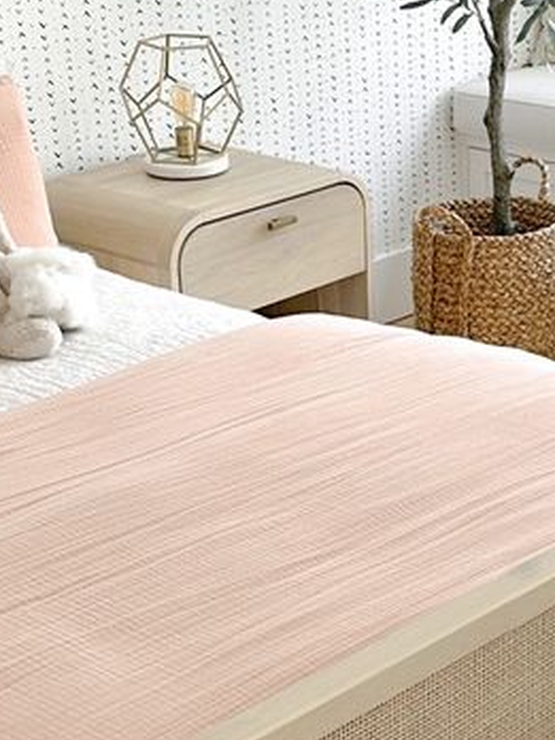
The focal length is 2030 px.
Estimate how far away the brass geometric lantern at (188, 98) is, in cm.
390.6
